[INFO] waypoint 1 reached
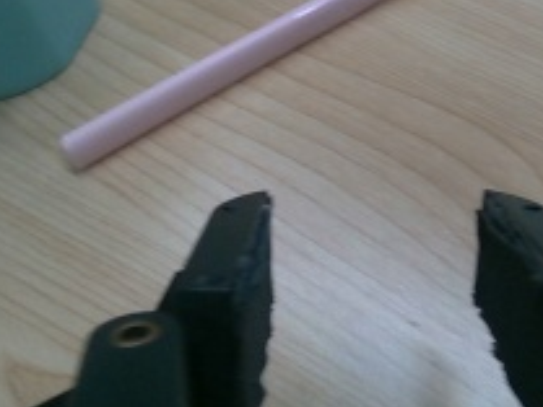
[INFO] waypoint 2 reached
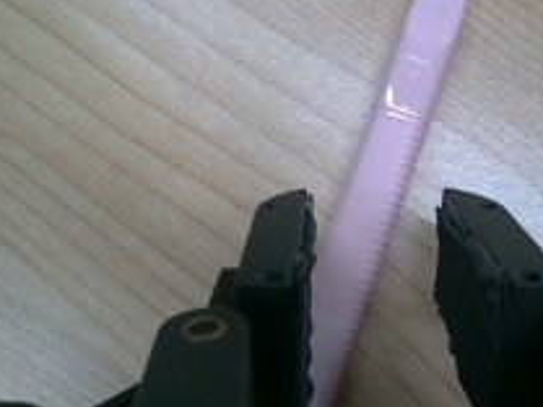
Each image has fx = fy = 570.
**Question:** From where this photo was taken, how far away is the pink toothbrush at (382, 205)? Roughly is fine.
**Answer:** 5 inches

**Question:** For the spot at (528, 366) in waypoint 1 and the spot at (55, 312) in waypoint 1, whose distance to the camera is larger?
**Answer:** the spot at (55, 312) in waypoint 1

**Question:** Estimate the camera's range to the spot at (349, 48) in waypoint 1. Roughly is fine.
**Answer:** 8 inches

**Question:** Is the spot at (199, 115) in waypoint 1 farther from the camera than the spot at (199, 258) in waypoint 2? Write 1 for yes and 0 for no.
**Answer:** 1

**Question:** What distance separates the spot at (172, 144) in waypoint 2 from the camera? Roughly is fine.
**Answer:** 5 inches

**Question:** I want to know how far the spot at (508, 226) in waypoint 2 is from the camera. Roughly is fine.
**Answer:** 3 inches

